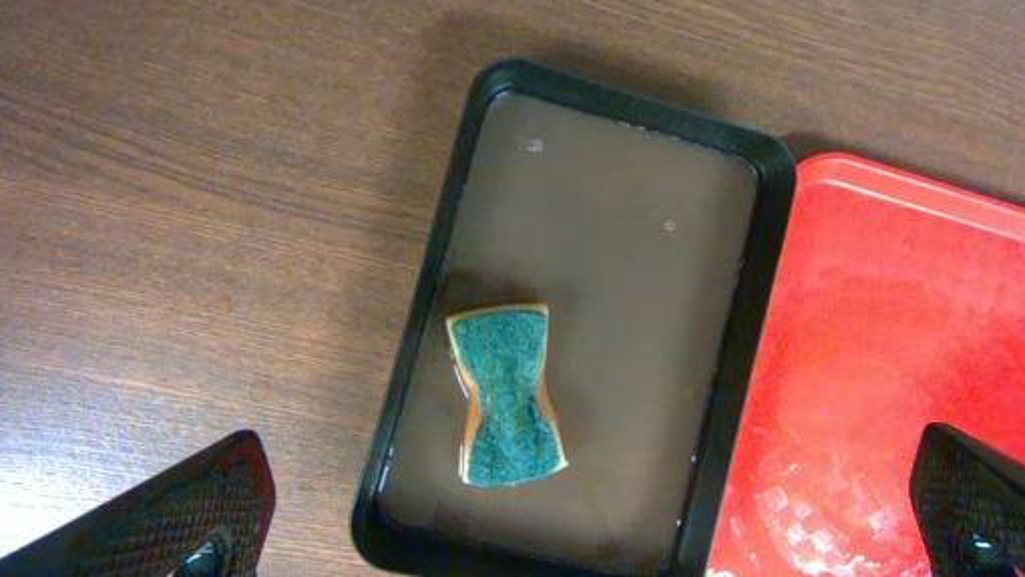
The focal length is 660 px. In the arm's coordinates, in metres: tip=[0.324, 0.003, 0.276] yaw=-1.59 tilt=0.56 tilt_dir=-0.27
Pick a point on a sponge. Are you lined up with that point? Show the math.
Sponge: pixel (505, 397)
Where the gripper would land: (519, 336)
Offset right in the picture: about -0.007 m
Offset up in the picture: about -0.031 m
Picture right, in the arm's axes = (cos(yaw), sin(yaw)) = (cos(-1.59), sin(-1.59)) = (-0.019, -1.000)
Picture up, in the arm's axes = (-sin(yaw), cos(yaw)) = (1.000, -0.019)
Move = offset right * picture right + offset up * picture up = -0.007 * (-0.019, -1.000) + (-0.031) * (1.000, -0.019) = (-0.031, 0.008) m
New position = tip + move = (0.324, 0.003) + (-0.031, 0.008) = (0.293, 0.011) m
Length of the move = sqrt((-0.031)^2 + 0.008^2) = 0.032 m
Lined up (within 0.02 m)? 0.032 >= 0.02, so no
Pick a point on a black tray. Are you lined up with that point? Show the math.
Black tray: pixel (595, 232)
Where the gripper would land: (519, 336)
Offset right in the picture: about 0.044 m
Offset up in the picture: about 0.060 m
Picture right, in the arm's axes = (cos(yaw), sin(yaw)) = (cos(-1.59), sin(-1.59)) = (-0.019, -1.000)
Picture up, in the arm's axes = (-sin(yaw), cos(yaw)) = (1.000, -0.019)
Move = offset right * picture right + offset up * picture up = 0.044 * (-0.019, -1.000) + 0.060 * (1.000, -0.019) = (0.059, -0.045) m
New position = tip + move = (0.324, 0.003) + (0.059, -0.045) = (0.383, -0.042) m
Length of the move = sqrt(0.059^2 + (-0.045)^2) = 0.074 m
Lined up (within 0.02 m)? 0.074 >= 0.02, so no
